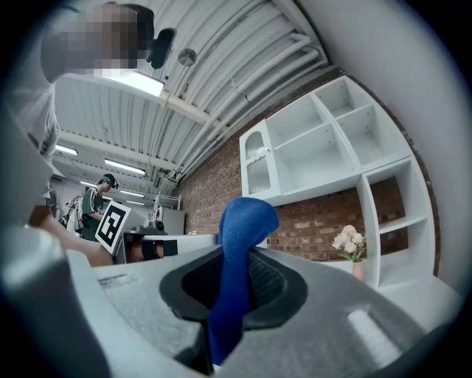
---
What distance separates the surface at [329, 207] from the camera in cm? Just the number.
64.1
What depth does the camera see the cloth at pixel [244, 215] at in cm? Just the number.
11.3
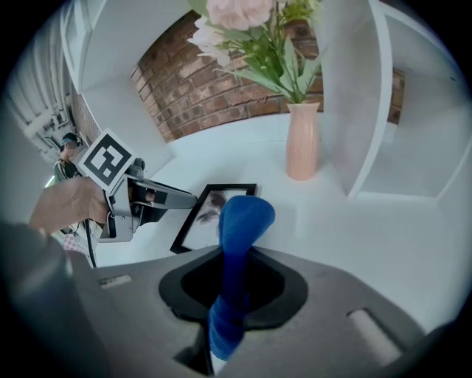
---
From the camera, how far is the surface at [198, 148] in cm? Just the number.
46.7
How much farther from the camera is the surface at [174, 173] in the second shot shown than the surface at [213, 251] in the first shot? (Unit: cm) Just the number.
29.5
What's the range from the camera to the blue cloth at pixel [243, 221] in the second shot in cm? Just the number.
10.8
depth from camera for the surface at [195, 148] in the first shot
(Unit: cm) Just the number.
214.5
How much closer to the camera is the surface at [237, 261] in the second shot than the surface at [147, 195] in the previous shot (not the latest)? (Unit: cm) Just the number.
412.3
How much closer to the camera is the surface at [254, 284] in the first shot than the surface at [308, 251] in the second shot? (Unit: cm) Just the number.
3.5
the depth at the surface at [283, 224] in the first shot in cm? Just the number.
87.0
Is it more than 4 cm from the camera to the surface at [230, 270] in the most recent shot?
Yes.
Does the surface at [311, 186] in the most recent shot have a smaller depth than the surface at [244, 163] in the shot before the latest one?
Yes.
